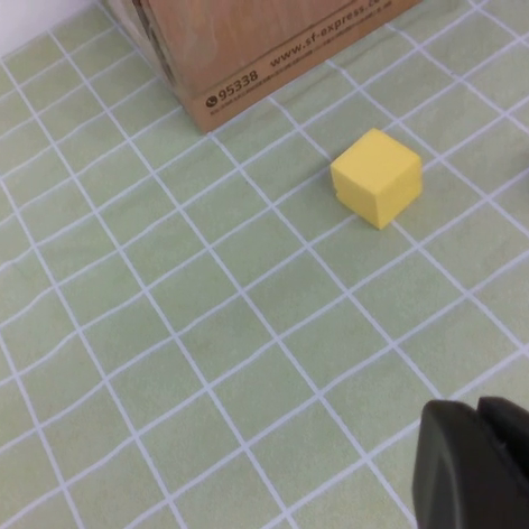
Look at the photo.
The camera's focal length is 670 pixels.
Prompt: open gripper how much for the yellow cube?
Response: 0.048 m

